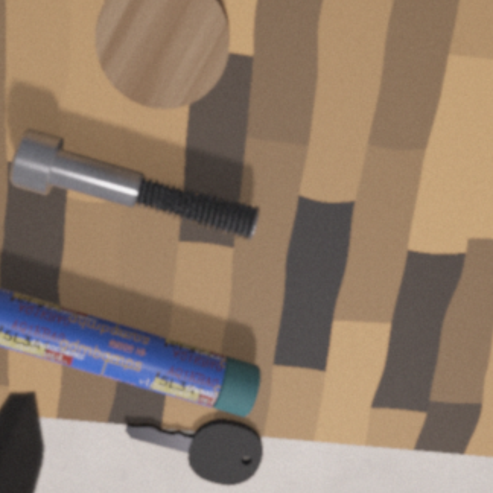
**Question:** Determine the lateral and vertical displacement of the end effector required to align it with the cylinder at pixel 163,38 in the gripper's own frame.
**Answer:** The alignment correction needed for the cylinder at pixel 163,38 in the gripper frame is 2.6 cm to the left and 3.9 cm up.

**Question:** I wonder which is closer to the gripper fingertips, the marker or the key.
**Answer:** Weighing the marker against the key, the one closer to the hand is the marker.

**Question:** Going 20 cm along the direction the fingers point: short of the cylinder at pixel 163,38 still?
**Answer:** nope

